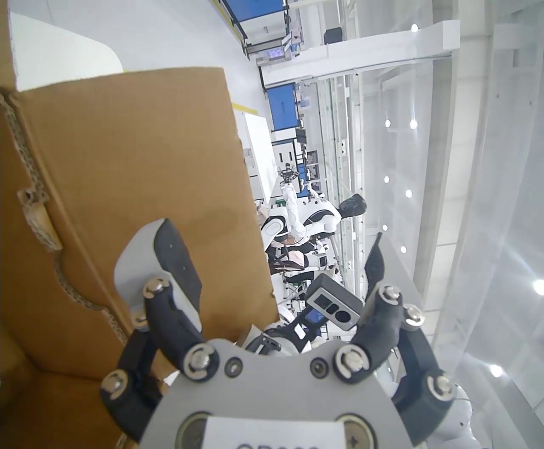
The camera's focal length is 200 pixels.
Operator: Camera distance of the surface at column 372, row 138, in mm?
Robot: around 5237 mm
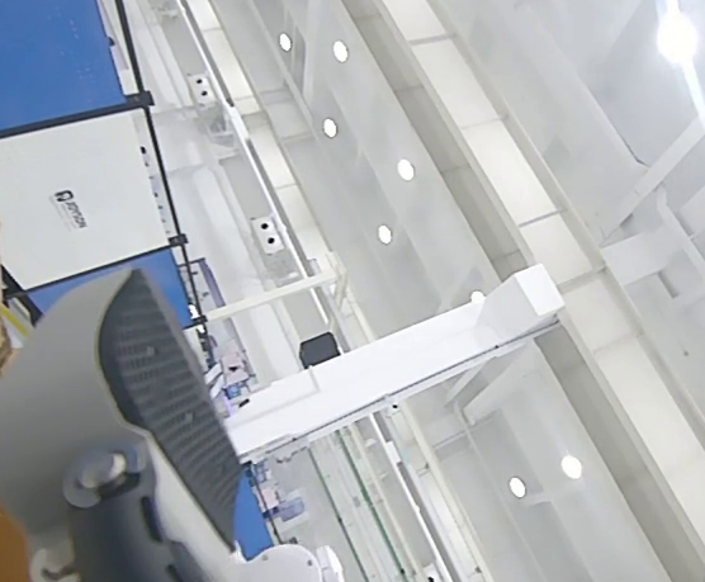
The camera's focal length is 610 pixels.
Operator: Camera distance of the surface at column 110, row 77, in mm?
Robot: around 2908 mm
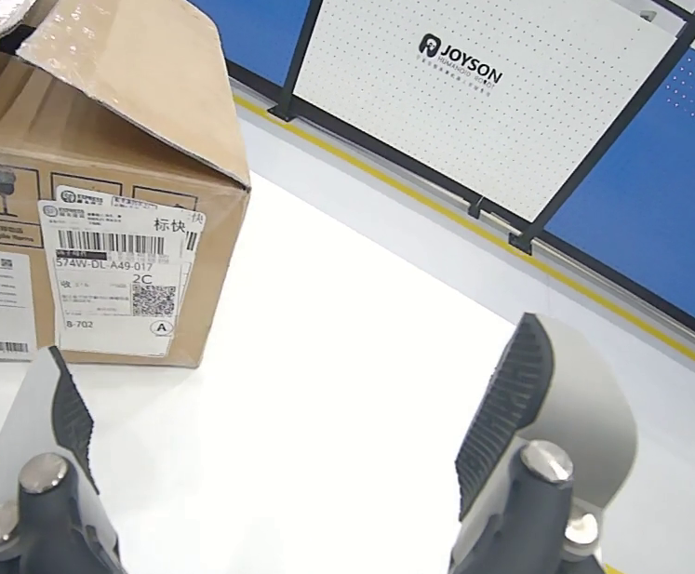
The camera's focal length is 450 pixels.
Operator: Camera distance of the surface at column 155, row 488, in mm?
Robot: around 266 mm
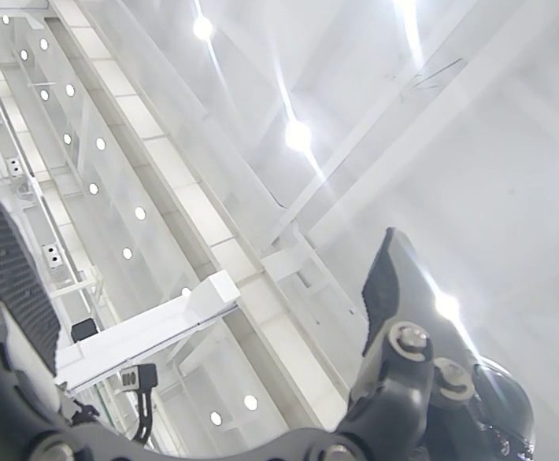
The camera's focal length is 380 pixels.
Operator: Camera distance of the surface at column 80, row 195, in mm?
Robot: around 6412 mm
